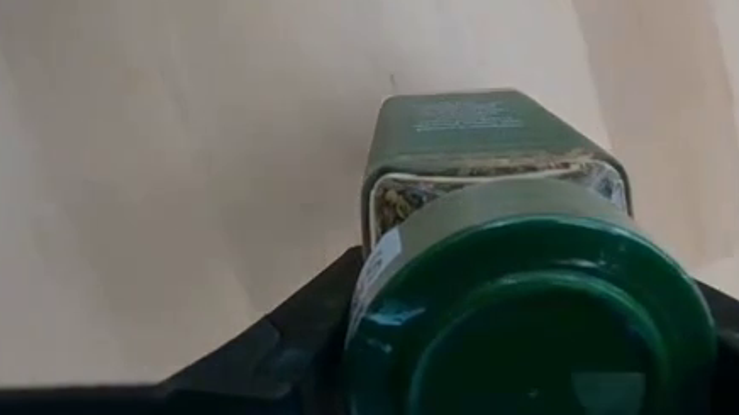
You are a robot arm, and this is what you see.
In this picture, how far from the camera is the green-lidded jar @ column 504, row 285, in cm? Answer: 6.1 cm, roughly.
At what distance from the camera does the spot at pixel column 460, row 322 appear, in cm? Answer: Looks like 6.2 cm.
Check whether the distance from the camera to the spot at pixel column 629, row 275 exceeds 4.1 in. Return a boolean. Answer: false
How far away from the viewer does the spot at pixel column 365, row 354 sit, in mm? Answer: Around 65 mm.
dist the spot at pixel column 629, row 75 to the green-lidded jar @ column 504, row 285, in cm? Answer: ~15.9 cm
